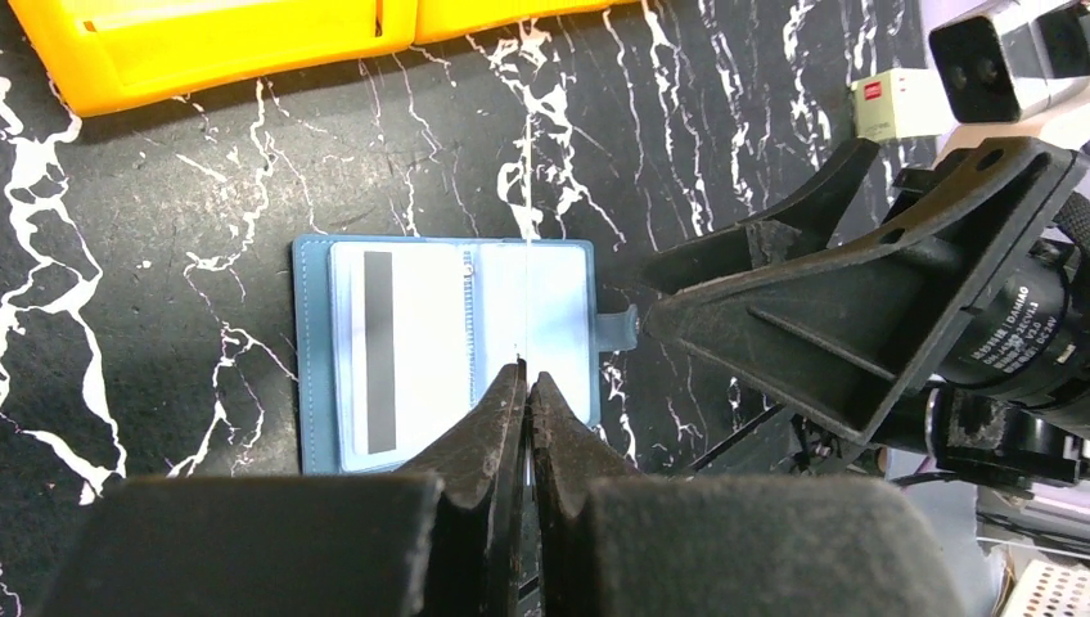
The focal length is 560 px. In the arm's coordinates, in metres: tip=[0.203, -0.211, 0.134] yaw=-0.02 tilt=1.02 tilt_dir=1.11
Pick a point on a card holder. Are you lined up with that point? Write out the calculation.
Card holder: pixel (444, 264)
Going straight down, the gripper lands at: (385, 356)
Offset right in the picture ≈ 0.028 m
Offset up in the picture ≈ 0.041 m
Picture right, in the arm's axes = (cos(yaw), sin(yaw)) = (cos(-0.02), sin(-0.02)) = (1.000, -0.020)
Picture up, in the arm's axes = (-sin(yaw), cos(yaw)) = (0.020, 1.000)
Move = offset right × picture right + offset up × picture up = 0.028 × (1.000, -0.020) + 0.041 × (0.020, 1.000) = (0.029, 0.040) m
Goal = tip + move = (0.203, -0.211) + (0.029, 0.040) = (0.232, -0.171) m
Length of the move = √(0.029² + 0.040²) = 0.049 m
Lined up (within 0.02 m)? 0.049 ≥ 0.02, so no
